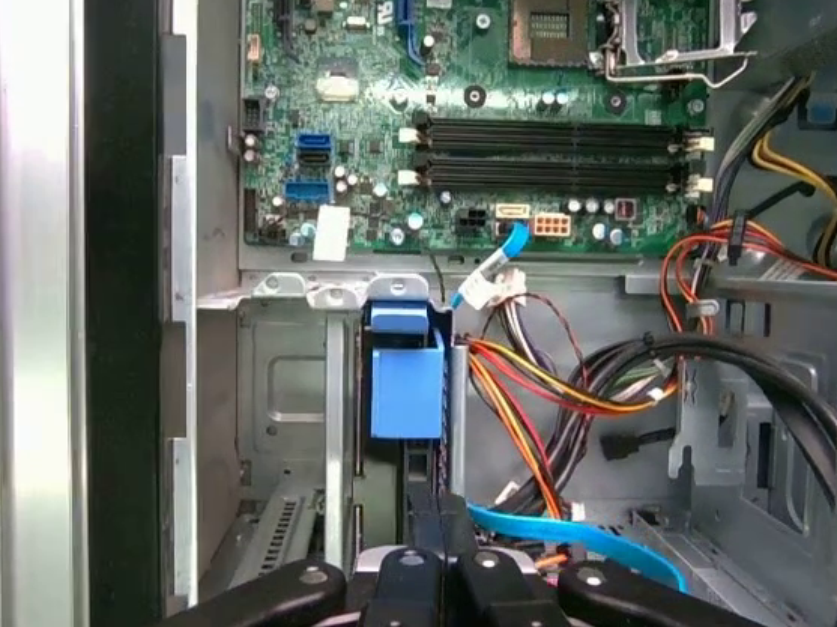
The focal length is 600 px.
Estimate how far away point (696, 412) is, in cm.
27.9
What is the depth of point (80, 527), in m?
0.33
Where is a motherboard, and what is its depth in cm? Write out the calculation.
Pixel: (435, 92)
Edges: (241, 82), (707, 88)
Size in the image = √((707 − 241)² + (88 − 82)²) = 466 px
True size ≈ 24.5 cm
Distance = focal length × true size ÷ size in the image = 600 × 24.5 ÷ 466 = 31.5 cm
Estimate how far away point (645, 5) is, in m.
0.31
